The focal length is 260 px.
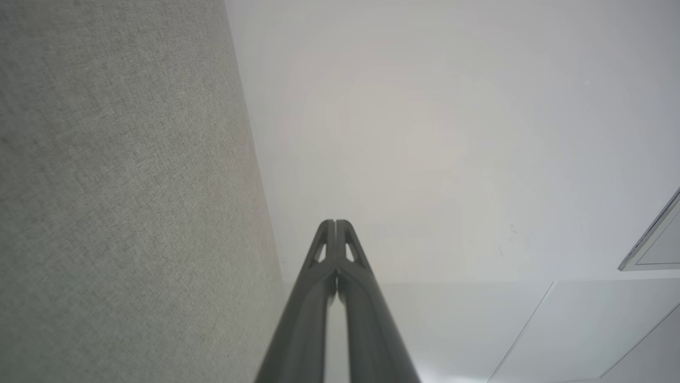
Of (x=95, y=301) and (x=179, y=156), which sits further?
(x=179, y=156)

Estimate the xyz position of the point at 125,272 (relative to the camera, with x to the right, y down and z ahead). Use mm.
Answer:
(-119, 51, 142)

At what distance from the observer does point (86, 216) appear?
0.12 m

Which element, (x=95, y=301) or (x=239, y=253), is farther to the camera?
(x=239, y=253)

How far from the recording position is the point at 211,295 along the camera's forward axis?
22.3cm

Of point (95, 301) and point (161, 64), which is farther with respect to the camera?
point (161, 64)

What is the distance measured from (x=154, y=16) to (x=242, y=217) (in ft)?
0.64

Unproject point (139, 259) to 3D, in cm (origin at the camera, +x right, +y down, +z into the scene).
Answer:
(-11.8, 4.7, 15.2)

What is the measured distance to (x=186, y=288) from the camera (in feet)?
0.63

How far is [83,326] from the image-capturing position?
0.12 m

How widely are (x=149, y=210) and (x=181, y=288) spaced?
0.07 meters

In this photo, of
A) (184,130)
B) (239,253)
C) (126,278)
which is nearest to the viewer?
(126,278)

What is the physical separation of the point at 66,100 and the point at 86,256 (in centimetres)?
7.5

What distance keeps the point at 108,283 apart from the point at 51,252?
0.112 ft

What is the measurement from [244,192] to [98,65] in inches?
7.24

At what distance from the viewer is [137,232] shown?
0.15 m

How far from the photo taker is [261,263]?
346mm

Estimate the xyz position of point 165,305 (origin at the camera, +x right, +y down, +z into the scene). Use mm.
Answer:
(-116, 84, 171)

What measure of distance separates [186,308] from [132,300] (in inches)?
2.08

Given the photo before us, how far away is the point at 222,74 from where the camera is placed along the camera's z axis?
0.26m

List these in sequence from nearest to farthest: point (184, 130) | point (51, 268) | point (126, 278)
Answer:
1. point (51, 268)
2. point (126, 278)
3. point (184, 130)

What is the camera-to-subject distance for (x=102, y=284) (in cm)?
12.9

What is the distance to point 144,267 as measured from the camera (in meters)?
0.15
